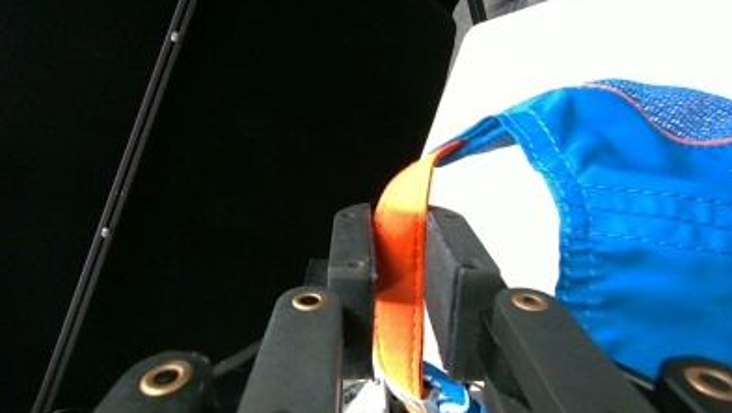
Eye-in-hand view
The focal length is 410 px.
**Question:** For this image, determine the depth of pixel x=302, y=170. (in centimeters) Leave out the unit.
**Answer:** 126.9

**Question:** In terms of depth, which comes first from the camera: pixel x=256, y=283 or the orange strap seen at x=399, y=268?
**Answer:** orange strap seen at x=399, y=268

**Question:** Please tell me whether pixel x=511, y=62 or pixel x=122, y=259 is farther from the camera.
**Answer:** pixel x=122, y=259

